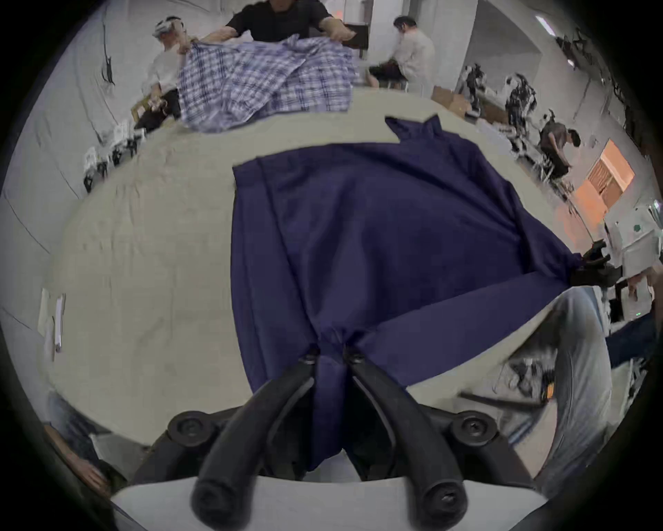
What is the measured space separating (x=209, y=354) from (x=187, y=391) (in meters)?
0.057

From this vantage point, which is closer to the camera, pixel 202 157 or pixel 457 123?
pixel 202 157

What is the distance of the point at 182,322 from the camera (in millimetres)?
191

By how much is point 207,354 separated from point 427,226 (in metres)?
0.325

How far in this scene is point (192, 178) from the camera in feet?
1.044

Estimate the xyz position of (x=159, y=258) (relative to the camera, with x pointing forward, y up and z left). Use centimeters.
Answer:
(22.9, 1.2, 26.9)

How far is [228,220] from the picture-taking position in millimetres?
266

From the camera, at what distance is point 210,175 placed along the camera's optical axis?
32.0 cm

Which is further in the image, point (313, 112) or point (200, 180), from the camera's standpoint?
point (313, 112)

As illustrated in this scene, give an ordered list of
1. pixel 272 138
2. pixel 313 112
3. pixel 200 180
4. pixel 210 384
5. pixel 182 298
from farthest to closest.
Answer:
pixel 313 112
pixel 272 138
pixel 200 180
pixel 182 298
pixel 210 384

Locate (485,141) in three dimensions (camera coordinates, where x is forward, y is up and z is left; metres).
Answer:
(0.526, 0.508, -0.626)

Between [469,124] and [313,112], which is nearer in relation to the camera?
[313,112]

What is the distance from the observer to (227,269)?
0.747 ft

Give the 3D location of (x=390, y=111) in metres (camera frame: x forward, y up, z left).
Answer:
(0.530, 0.542, -0.205)

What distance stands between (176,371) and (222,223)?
0.704 feet

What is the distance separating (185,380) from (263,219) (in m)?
0.214

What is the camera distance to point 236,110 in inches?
18.12

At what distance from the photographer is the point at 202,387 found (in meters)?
0.160

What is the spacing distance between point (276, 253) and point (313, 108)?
572 mm

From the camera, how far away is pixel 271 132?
0.404m

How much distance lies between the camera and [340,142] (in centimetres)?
36.3

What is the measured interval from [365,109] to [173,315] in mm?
743

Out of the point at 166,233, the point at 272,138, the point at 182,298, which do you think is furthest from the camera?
the point at 272,138
